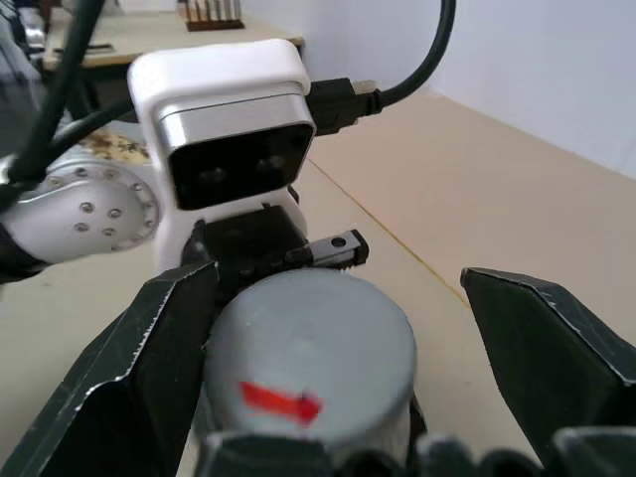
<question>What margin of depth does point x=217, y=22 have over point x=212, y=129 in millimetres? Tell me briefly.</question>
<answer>1135 mm more distance.</answer>
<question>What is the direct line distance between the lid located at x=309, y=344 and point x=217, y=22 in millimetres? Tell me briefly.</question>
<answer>About 1383 mm, straight-line.</answer>
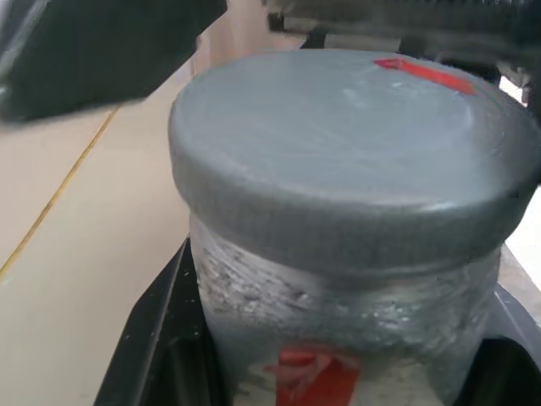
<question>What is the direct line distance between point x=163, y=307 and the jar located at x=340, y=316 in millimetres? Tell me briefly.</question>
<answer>About 29 mm, straight-line.</answer>
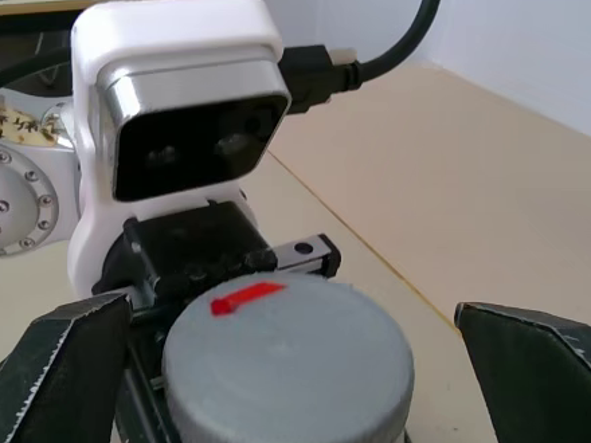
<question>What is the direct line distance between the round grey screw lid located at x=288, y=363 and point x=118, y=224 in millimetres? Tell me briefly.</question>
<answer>About 76 mm, straight-line.</answer>
